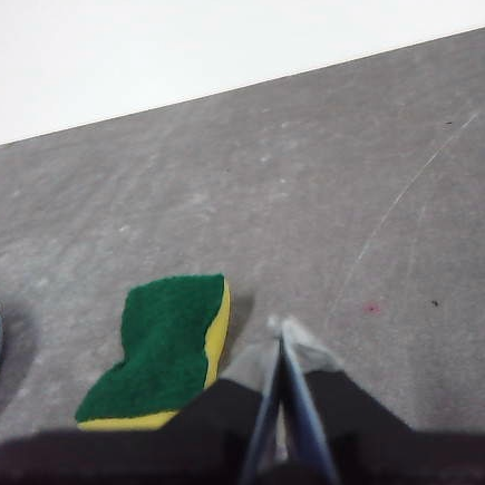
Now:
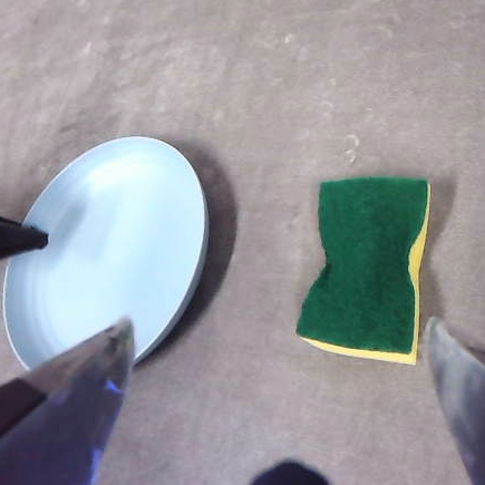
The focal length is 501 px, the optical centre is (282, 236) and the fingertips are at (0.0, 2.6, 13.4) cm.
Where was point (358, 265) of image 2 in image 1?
[153, 340]
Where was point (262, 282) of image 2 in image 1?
[49, 407]
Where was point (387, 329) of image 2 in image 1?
[175, 387]
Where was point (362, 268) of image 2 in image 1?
[157, 341]
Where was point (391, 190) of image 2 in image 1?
[192, 282]
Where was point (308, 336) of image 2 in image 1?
[87, 415]
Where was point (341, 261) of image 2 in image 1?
[138, 346]
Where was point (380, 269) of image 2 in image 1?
[175, 342]
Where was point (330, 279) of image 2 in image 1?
[124, 366]
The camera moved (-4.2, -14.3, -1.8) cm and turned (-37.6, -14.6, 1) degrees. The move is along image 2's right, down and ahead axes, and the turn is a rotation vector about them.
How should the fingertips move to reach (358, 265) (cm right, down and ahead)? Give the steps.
Same point in image 1: (153, 340)
Lens distortion: small
Corrected for the turn = (153, 340) rotated by (37.6, 14.6, -1) degrees = (282, -5)
Disparity in y = -5 - 265 = -270 px
Pixels from centre = -5 - 236 = -241 px
Depth = (focal length * move down - pixels from centre * move ahead) / disparity = (501 * (-14.3) - (-241) * (-1.8)) / (-270) = (-7164.3 - 433.8) / (-270) = -7598.1 / (-270) = 28.1 cm
Right of the camera = (x - centre x) * depth / focal length = (358 - 282) * 28.1 / 501 = 4.3 cm
Down from the camera = (y - centre y) * depth / focal length = (265 - 236) * 28.1 / 501 = 1.6 cm
From the fingertips = (right, down, depth) - fingertips = (4.3, 1.6, 28.1) - (0.0, 2.6, 13.4) = (4.3, -1.0, 14.7) cm
Between the fingers? no
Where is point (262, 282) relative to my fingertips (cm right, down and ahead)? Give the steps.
Same point in image 1: (49, 407)
Lens distortion: small
Corrected for the turn = (49, 407) rotated by (37.6, 14.6, -1) degrees = (194, 67)
Disparity in y = 67 - 282 = -215 px
Pixels from centre = 67 - 236 = -169 px
Depth = (focal length * move down - pixels from centre * move ahead) / disparity = (501 * (-14.3) - (-169) * (-1.8)) / (-215) = (-7164.3 - 304.2) / (-215) = -7468.5 / (-215) = 34.7 cm
Right of the camera = (x - centre x) * depth / focal length = (262 - 282) * 34.7 / 501 = -1.4 cm
Down from the camera = (y - centre y) * depth / focal length = (282 - 236) * 34.7 / 501 = 3.2 cm
From the fingertips = (right, down, depth) - fingertips = (-1.4, 3.2, 34.7) - (0.0, 2.6, 13.4) = (-1.4, 0.6, 21.3) cm
Between the fingers? no
